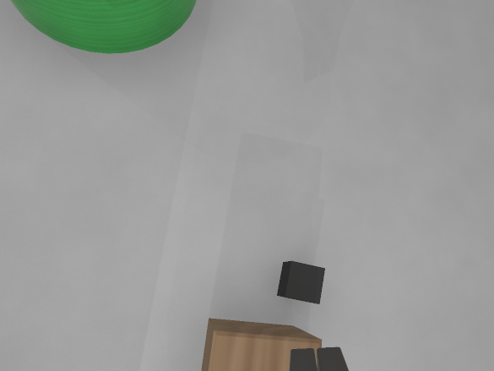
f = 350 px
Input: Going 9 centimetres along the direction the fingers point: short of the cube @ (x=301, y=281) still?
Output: No.
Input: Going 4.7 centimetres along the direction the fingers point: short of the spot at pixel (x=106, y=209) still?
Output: Yes.
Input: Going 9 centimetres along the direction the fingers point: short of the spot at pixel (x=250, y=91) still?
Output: Yes.
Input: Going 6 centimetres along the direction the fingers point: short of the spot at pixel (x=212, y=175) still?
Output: Yes.
